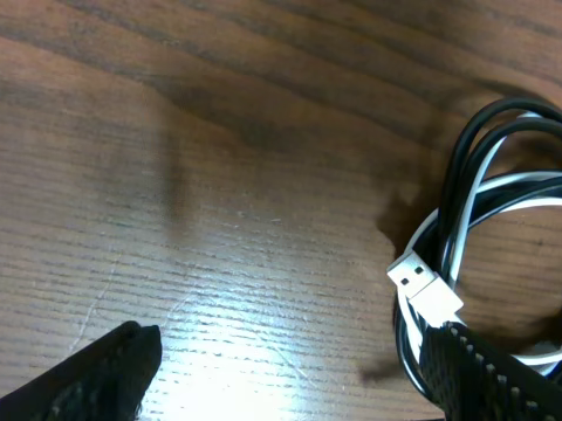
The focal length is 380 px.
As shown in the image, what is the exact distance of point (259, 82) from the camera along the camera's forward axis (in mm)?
132

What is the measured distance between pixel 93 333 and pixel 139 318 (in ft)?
0.058

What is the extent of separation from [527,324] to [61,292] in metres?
0.186

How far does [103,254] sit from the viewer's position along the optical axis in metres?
0.137

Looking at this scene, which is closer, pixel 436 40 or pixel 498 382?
pixel 498 382

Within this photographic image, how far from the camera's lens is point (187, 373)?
0.482ft

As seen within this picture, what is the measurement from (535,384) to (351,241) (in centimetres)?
8.4

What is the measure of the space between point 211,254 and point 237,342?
0.036 meters

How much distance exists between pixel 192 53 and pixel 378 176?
79 millimetres

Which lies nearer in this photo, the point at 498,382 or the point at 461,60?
the point at 498,382

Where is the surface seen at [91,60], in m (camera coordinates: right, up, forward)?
(-0.062, 0.049, 0.126)

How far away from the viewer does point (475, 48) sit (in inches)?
5.41

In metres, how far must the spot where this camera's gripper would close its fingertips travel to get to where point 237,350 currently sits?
0.059

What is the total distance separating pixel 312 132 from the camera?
137 millimetres

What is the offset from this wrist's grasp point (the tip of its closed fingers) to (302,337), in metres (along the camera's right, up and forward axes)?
(0.006, -0.016, 0.054)

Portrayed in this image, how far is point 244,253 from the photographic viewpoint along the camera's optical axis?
14.1 centimetres

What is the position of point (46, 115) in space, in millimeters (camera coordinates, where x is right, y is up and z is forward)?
(-78, 32, 128)

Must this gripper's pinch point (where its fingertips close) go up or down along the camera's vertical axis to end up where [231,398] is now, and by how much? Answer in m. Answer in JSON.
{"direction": "down", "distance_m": 0.040}

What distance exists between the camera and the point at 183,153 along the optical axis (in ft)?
0.439

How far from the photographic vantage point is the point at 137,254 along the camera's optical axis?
13.8 cm

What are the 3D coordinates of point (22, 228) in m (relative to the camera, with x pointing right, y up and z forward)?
(-0.089, -0.006, 0.133)

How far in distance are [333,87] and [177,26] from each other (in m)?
0.056

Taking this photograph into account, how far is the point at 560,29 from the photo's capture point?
139 mm

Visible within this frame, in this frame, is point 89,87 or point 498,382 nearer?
point 498,382

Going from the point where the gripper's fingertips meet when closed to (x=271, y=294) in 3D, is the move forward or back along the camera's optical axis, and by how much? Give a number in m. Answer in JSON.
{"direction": "forward", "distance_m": 0.050}
